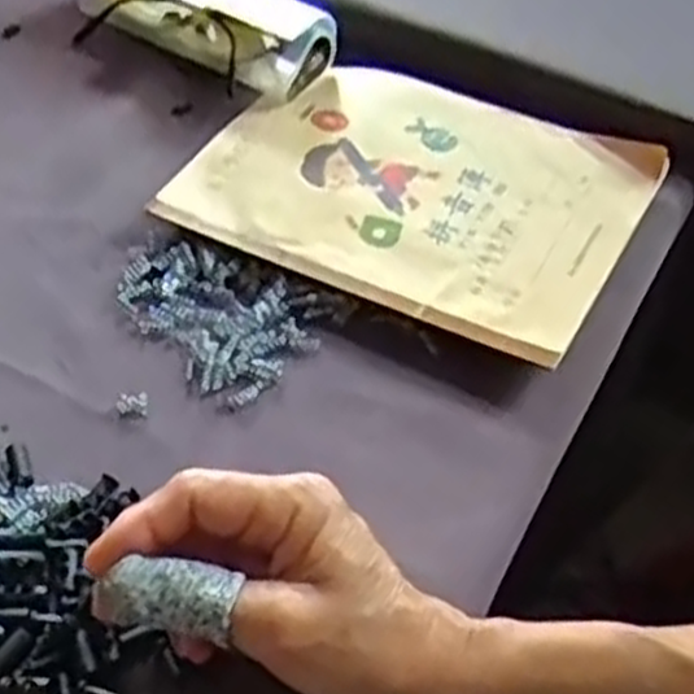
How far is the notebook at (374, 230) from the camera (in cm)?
48.8
